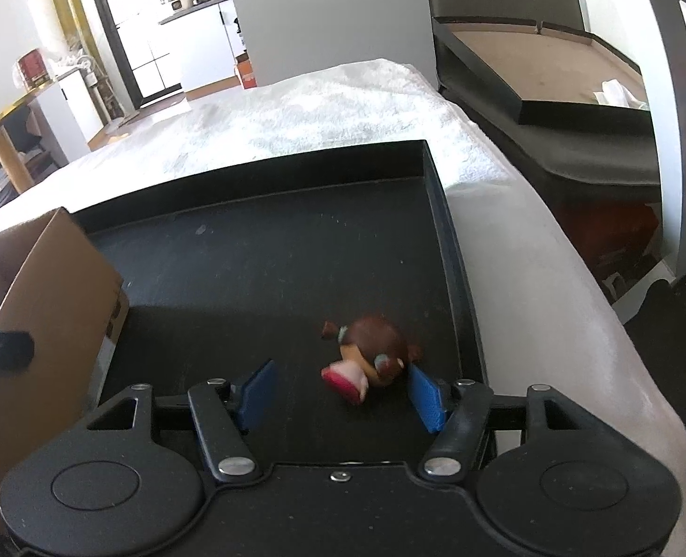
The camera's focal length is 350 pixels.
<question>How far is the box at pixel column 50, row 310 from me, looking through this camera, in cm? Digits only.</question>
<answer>14.2</answer>
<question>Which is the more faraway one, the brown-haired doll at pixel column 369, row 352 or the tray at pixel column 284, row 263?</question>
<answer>tray</answer>
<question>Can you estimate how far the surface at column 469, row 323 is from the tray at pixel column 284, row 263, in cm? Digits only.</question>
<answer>12.4</answer>
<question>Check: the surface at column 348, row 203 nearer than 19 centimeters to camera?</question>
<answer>No.</answer>
